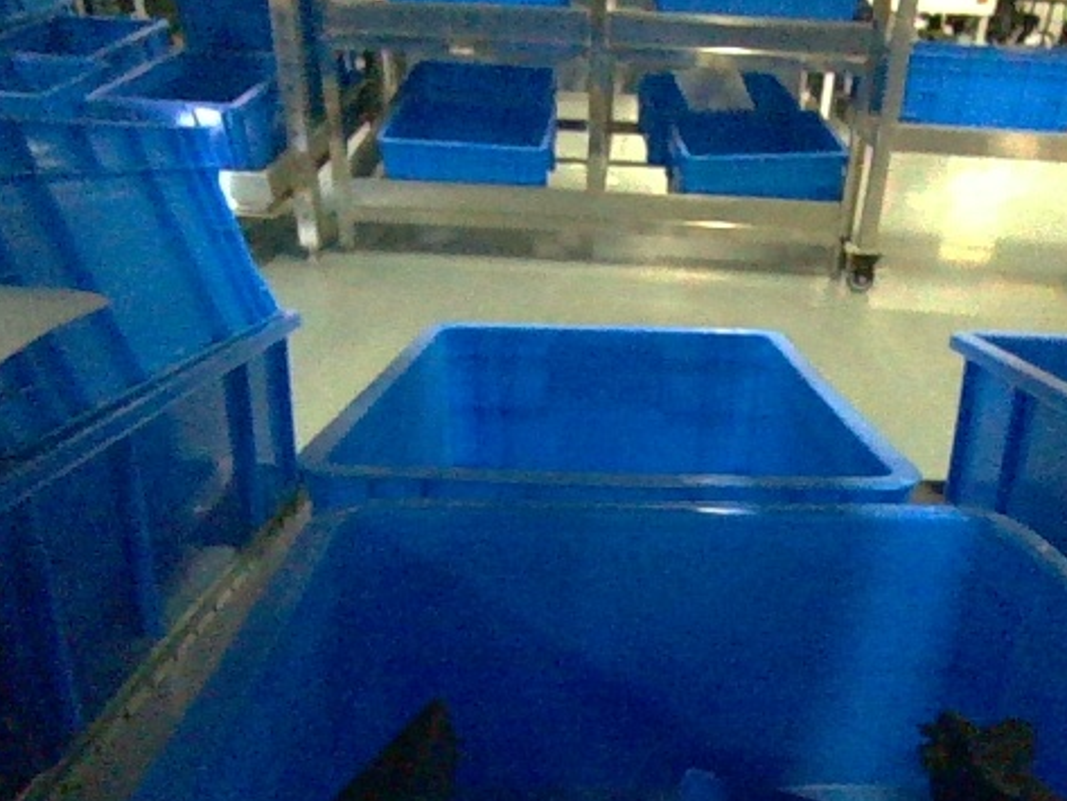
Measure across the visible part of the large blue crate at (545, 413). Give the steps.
Physical size ≈ 32.3 cm
Endpoints: (339, 415), (853, 411)
Size in the image = √((853 - 339)² + (415 - 411)²) = 514 px
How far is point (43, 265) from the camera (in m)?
0.498
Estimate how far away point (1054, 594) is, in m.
0.369
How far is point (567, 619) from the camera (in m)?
0.437
